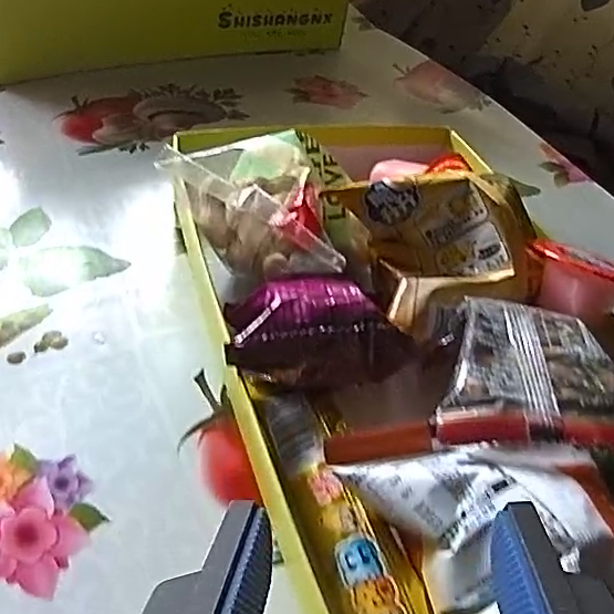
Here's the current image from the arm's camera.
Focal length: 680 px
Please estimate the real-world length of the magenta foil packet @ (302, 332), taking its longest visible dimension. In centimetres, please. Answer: 5.5
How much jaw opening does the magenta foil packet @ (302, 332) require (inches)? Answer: 1.5
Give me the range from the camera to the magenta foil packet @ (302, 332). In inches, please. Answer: 8.4
